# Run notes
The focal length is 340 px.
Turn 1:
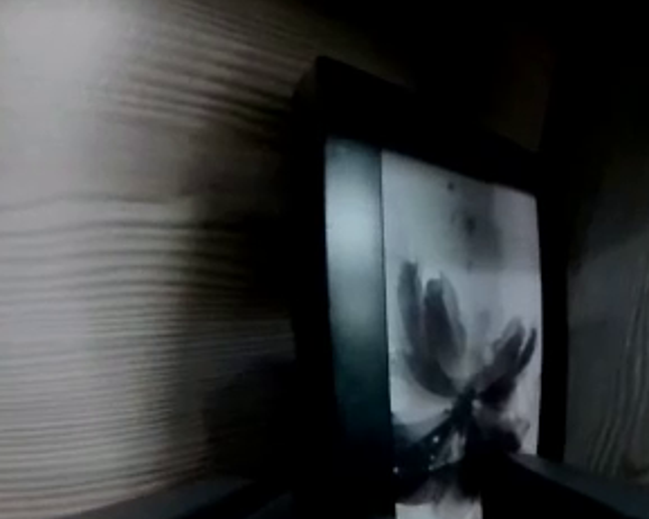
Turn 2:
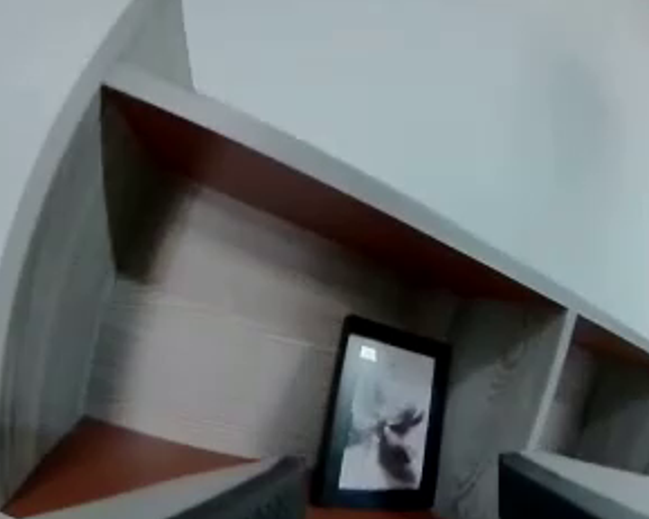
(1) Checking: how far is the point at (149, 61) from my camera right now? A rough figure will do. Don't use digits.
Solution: One hundred fifty-seven millimetres.
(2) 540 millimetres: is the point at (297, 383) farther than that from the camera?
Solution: No.
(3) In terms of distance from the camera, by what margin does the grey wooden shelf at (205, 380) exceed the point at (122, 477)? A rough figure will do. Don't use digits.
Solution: Seventy-three millimetres.
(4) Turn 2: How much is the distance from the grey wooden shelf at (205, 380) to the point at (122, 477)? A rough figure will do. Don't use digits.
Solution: Ninety-four millimetres.
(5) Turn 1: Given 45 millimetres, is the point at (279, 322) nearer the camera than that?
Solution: No.
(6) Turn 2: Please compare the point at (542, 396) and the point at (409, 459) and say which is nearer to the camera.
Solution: The point at (542, 396).
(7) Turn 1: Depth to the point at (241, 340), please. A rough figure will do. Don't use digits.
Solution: Ninety-five millimetres.
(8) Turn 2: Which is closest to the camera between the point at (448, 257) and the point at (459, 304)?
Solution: The point at (448, 257).
